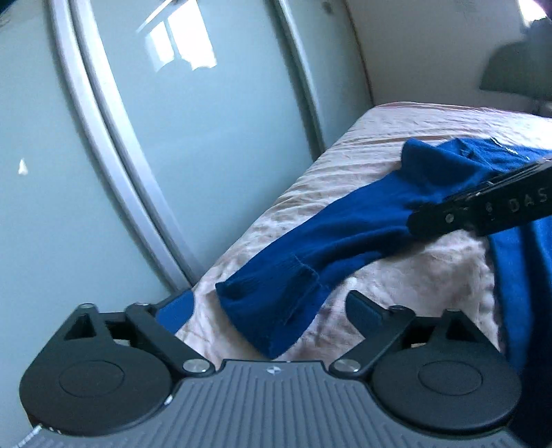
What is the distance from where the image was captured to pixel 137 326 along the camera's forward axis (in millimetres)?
73

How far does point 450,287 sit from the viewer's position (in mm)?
155

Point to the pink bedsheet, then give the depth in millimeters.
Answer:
(345, 165), 371 millimeters

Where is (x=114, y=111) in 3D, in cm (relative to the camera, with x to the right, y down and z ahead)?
(-31.5, -23.6, 39.8)

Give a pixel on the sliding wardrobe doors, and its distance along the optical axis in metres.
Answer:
[207,155], 0.617 metres

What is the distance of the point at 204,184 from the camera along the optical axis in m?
0.624

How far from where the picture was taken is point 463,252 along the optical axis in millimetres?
175

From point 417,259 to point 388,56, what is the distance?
5.186 ft

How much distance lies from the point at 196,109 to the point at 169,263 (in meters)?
0.378

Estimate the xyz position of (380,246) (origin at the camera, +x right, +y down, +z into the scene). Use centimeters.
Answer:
(9.3, 1.4, 21.2)

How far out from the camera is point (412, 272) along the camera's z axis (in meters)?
0.182

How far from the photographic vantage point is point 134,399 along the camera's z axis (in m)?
0.043

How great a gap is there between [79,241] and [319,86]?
3.247 ft

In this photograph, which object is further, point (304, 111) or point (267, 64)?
point (304, 111)

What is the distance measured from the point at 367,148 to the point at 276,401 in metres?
0.446

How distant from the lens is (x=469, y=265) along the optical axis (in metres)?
0.162

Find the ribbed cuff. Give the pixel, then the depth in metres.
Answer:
(276, 303), 0.173 metres

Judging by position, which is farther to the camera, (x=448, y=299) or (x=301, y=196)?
(x=301, y=196)

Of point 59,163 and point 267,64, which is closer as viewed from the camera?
point 59,163

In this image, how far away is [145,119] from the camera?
0.466m
